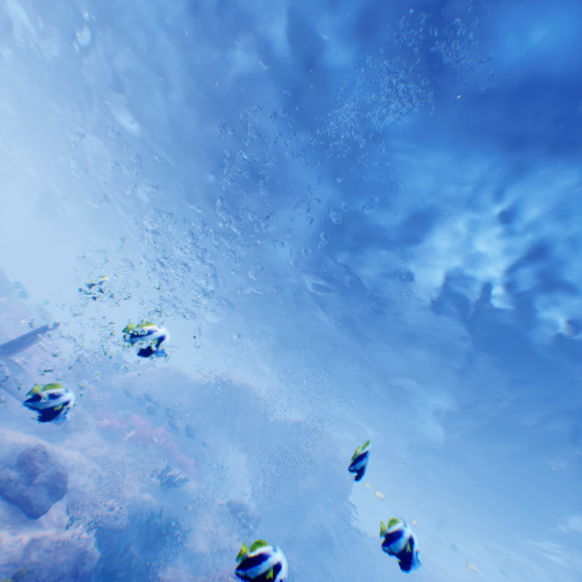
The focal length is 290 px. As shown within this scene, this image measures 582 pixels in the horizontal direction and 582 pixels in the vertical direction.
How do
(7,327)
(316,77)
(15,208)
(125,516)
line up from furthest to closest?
(15,208) → (7,327) → (125,516) → (316,77)

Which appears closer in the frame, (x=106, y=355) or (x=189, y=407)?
(x=106, y=355)

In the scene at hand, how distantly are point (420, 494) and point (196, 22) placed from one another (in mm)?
38849

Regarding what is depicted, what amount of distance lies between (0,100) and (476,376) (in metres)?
42.4

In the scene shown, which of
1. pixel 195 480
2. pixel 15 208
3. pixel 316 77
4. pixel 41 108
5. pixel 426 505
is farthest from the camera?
pixel 15 208

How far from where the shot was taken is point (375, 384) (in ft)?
63.3

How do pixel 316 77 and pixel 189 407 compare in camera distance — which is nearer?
pixel 316 77

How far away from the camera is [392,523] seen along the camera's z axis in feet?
9.89

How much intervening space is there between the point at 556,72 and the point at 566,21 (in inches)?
30.8

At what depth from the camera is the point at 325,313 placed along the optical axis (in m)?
17.1

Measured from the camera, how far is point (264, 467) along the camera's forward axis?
76.8 feet

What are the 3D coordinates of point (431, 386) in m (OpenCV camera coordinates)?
(7.51, 5.08, 15.55)

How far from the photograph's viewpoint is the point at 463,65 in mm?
6508

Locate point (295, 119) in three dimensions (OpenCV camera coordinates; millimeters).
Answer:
(139, -5831, 9898)

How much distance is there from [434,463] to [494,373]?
1405 centimetres

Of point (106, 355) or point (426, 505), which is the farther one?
point (426, 505)

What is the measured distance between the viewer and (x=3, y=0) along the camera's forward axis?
15523mm

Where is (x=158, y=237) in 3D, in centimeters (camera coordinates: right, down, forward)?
(-1151, -463, 2531)

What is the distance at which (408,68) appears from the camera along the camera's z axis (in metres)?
7.13

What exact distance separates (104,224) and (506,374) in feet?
125

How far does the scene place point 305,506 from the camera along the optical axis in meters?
20.5

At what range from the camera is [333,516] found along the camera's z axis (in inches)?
803

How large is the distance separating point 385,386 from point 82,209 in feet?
124
